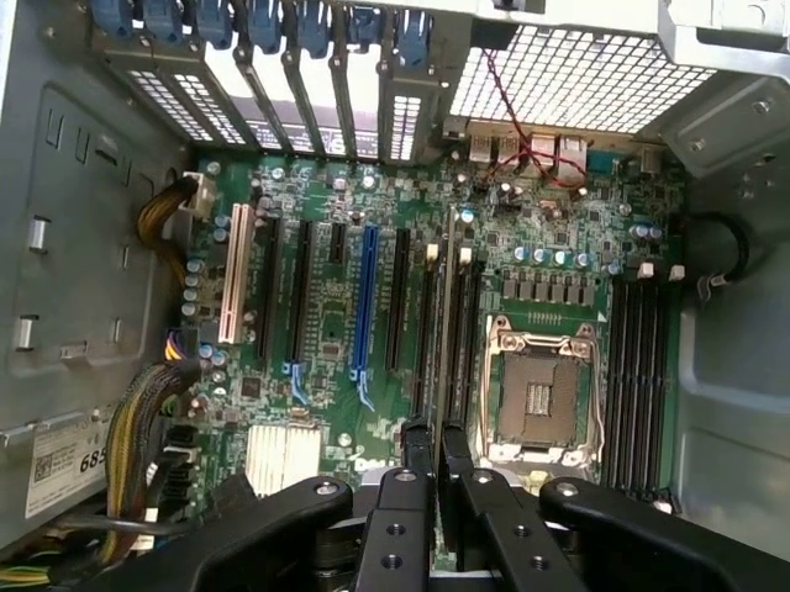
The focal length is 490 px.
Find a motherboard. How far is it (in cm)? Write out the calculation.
Location: (363, 296)
Endpoints: (173, 330), (611, 327)
Span in pixels = sqrt((611 - 173)^2 + (330 - 327)^2) = 438 px
Actual span: about 27.2 cm
Depth = focal length * actual span / span in pixels = 490 * 27.2 / 438 = 30.4 cm
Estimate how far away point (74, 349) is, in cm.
21.5
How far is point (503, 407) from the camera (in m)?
0.308
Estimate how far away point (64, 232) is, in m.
0.201
